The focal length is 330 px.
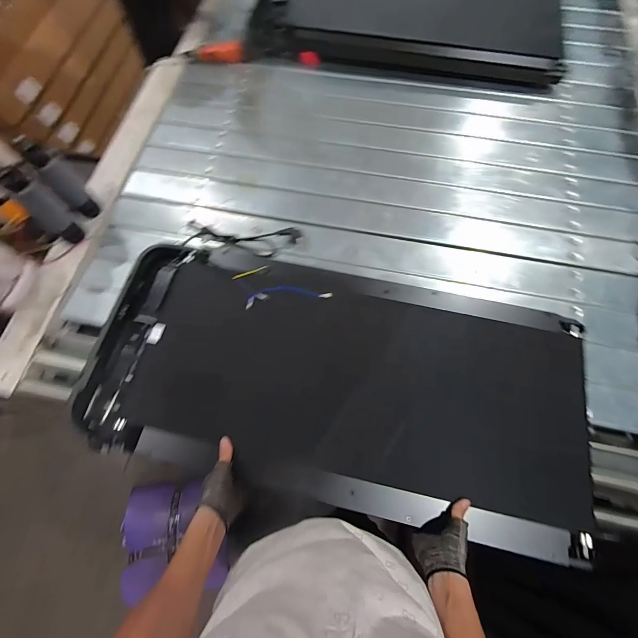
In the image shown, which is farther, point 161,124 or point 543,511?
point 161,124

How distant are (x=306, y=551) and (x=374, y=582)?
0.313ft

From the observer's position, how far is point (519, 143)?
3.319 ft

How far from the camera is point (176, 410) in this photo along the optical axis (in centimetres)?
67.3

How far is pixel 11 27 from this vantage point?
1.265m

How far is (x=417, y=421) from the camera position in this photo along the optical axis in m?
0.697

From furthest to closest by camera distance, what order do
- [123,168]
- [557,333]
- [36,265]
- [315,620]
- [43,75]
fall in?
[43,75] → [123,168] → [36,265] → [557,333] → [315,620]

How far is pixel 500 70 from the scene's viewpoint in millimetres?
1076

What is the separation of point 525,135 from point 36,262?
145.2 cm

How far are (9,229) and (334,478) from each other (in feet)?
3.260

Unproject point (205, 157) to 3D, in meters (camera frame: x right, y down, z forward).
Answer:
(-0.353, -0.504, 1.016)

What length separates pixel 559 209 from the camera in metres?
0.881

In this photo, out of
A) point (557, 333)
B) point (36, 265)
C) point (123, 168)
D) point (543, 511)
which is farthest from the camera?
point (123, 168)

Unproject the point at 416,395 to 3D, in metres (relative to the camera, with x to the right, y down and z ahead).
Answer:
(0.211, 0.165, 0.706)

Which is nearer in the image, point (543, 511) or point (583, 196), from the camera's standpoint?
point (543, 511)

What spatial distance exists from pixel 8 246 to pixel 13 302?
13.9 centimetres

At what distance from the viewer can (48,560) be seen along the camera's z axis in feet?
4.112

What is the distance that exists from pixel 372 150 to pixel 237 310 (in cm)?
68.3

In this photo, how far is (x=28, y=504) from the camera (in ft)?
4.124

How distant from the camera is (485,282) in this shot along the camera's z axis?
2.695 feet

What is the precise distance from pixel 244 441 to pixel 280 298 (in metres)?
0.328

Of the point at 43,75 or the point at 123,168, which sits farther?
the point at 43,75

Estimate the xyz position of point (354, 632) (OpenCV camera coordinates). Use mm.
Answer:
(28, 246, 256)
